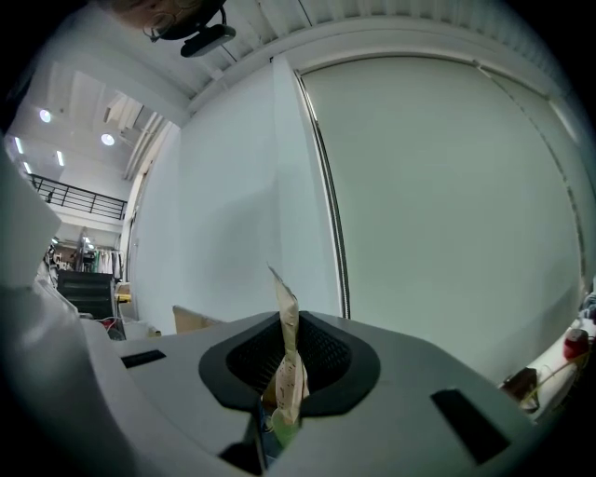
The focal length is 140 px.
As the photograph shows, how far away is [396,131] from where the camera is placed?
41.1 cm

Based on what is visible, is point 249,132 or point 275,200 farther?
point 249,132

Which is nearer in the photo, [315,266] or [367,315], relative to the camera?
[315,266]

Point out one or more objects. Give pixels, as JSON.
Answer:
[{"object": "paper-wrapped toothbrush", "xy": [287, 364]}]

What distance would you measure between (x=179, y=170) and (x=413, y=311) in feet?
4.409

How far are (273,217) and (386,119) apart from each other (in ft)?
2.096

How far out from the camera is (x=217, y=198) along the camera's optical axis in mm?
472

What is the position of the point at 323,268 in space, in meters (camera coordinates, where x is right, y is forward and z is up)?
(0.049, 0.259, -0.055)

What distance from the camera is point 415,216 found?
0.359m

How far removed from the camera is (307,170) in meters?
0.305

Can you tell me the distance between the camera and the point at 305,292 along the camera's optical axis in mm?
264

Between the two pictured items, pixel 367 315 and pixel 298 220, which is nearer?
pixel 298 220

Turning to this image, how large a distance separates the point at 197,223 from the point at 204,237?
88 millimetres

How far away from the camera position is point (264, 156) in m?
0.415

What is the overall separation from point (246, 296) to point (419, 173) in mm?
674

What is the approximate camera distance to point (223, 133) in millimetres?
563

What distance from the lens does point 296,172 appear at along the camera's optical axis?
12.46 inches

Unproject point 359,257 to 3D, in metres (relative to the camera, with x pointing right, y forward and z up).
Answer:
(0.188, 0.404, -0.055)
